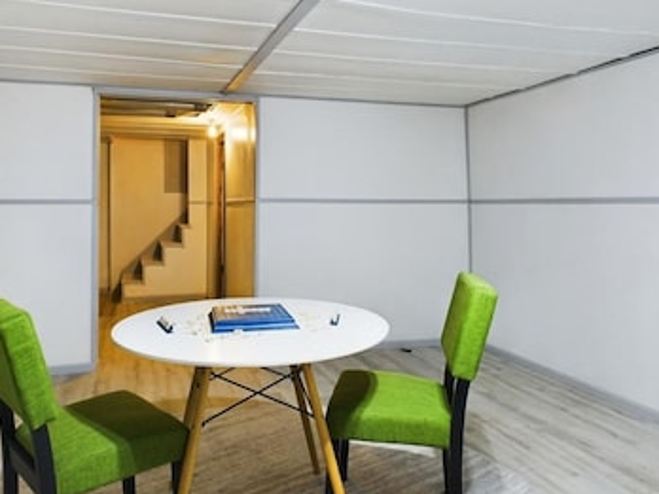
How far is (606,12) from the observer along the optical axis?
2585mm

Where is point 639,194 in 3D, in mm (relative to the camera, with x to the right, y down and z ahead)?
(1898, -346, 3405)

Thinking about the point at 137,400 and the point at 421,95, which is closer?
the point at 137,400

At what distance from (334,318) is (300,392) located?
1.12ft

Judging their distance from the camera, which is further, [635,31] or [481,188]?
[481,188]

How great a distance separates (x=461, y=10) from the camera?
8.11 ft

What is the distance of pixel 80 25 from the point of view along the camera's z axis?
252 centimetres

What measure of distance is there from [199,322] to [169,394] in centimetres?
170

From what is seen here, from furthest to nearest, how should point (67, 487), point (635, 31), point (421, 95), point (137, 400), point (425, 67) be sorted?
point (421, 95), point (425, 67), point (635, 31), point (137, 400), point (67, 487)

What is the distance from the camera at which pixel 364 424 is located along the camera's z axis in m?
2.03

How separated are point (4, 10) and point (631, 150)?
3.64m

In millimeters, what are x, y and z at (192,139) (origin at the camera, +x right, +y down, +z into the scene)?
(-2019, -1583, 7362)

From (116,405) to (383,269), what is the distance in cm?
307

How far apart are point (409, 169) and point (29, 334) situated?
3.78 meters

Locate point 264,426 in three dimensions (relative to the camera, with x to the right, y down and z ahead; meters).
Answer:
(-0.40, 1.03, 3.11)

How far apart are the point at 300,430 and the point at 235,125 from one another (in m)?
3.77

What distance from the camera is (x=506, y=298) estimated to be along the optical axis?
4.60 meters

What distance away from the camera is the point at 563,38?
2989 mm

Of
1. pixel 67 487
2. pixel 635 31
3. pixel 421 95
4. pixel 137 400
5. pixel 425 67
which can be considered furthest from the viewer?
pixel 421 95

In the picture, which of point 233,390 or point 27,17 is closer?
point 27,17

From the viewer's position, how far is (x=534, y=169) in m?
4.21

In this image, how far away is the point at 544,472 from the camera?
271 centimetres

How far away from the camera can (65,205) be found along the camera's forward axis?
3.88m
